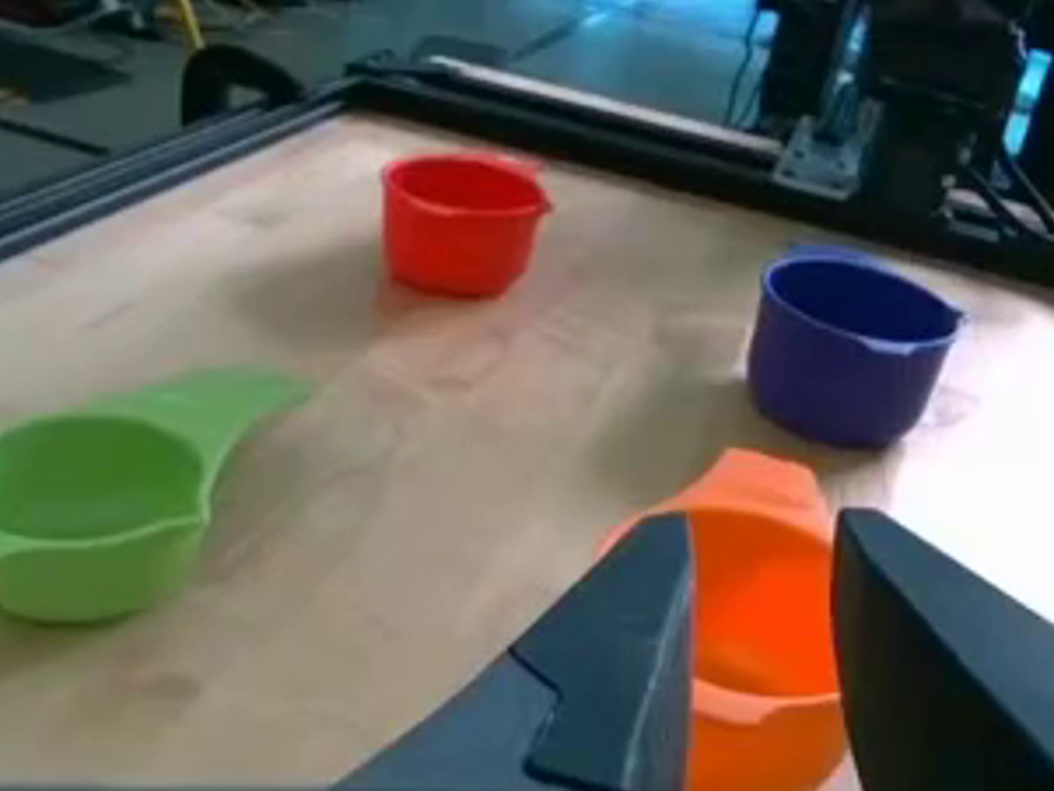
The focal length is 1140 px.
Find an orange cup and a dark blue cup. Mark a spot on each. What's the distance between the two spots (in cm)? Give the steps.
Orange cup: at (768, 740), depth ≈ 25.9 cm
Dark blue cup: at (852, 337), depth ≈ 43.8 cm
Offset across the image ≈ 11.1 cm
Depth offset = 43.8 − 25.9 = 17.9 cm
Total distance = √(offset across the image² + depth offset²) = √(11.1² + 17.9²) = 21.1 cm
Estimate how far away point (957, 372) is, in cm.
55.4
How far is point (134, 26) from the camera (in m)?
3.47
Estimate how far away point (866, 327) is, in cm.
49.7
